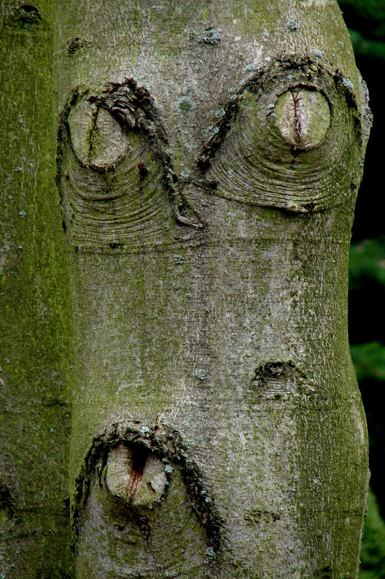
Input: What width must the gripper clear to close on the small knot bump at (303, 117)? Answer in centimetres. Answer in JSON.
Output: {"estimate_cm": 6.9}
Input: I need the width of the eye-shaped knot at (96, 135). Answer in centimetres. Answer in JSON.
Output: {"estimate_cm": 6.7}
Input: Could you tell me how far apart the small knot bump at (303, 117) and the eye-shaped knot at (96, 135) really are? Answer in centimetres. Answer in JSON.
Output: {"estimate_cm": 26.3}
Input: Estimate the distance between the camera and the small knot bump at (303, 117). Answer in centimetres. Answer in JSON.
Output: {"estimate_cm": 104.9}
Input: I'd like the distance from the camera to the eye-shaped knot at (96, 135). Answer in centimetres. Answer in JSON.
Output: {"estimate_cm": 107.4}
